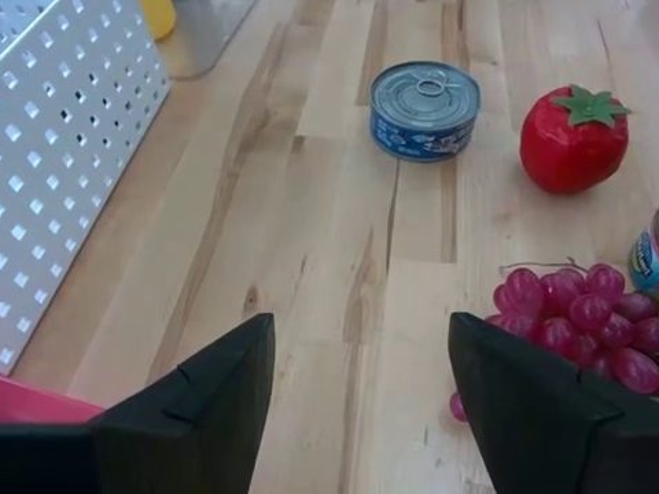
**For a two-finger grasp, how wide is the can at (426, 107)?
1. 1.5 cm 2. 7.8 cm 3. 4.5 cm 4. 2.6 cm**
2.

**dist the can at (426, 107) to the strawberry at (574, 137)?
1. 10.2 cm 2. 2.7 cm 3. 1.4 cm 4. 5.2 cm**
1.

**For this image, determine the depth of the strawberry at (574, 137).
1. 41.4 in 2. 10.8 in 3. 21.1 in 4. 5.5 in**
2.

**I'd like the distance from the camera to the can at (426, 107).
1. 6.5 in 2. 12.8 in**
2.

